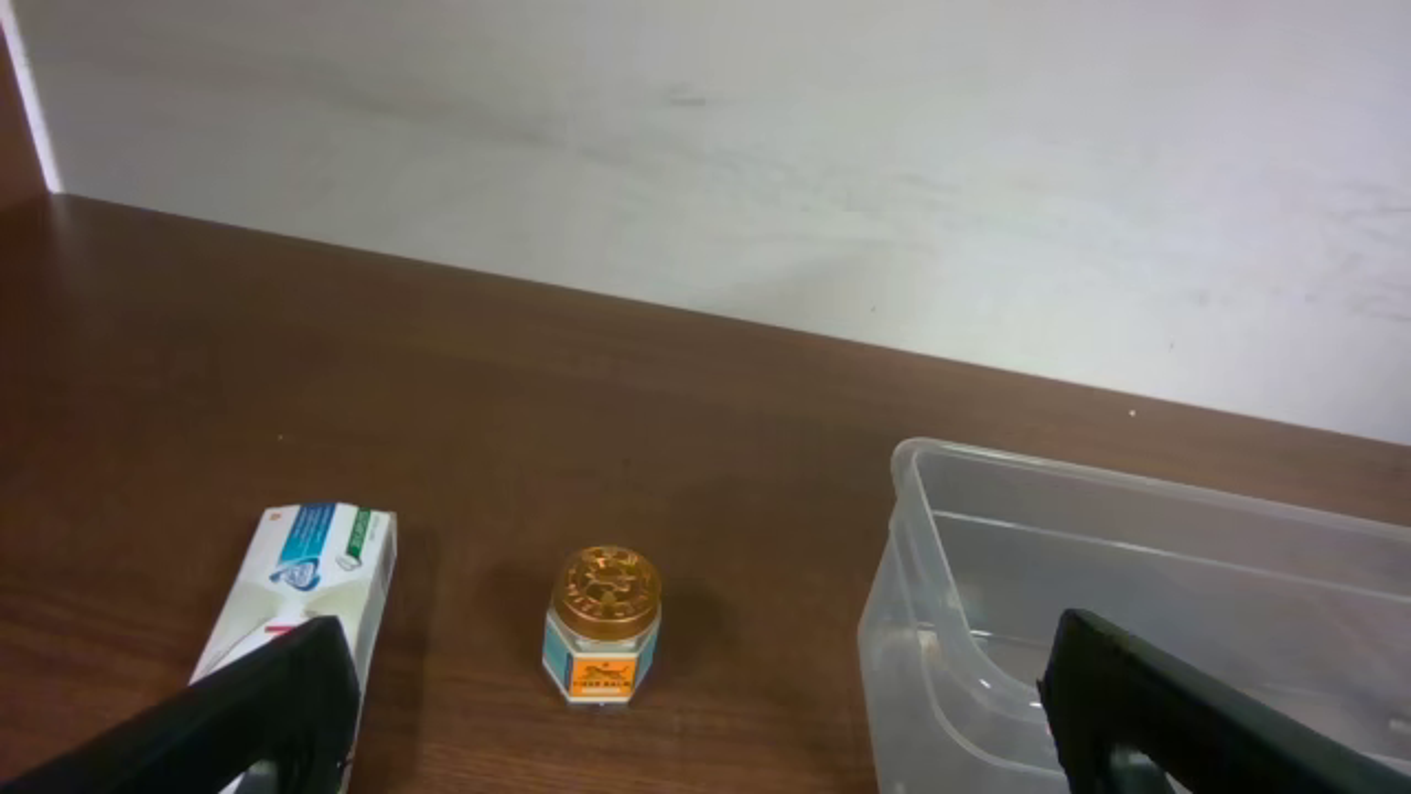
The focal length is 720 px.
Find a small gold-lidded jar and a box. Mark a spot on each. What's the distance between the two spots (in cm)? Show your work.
Small gold-lidded jar: at (605, 605), depth ≈ 25.6 cm
Box: at (320, 559), depth ≈ 27.3 cm
Difference in the image plane ≈ 11.3 cm
Depth difference = 27.3 − 25.6 = 1.7 cm
Straight-line distance = √(difference in the image plane² + depth difference²) = √(11.3² + 1.7²) = 11.4 cm
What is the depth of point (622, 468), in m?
0.411
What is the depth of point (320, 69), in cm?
54.3
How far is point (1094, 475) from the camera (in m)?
0.296
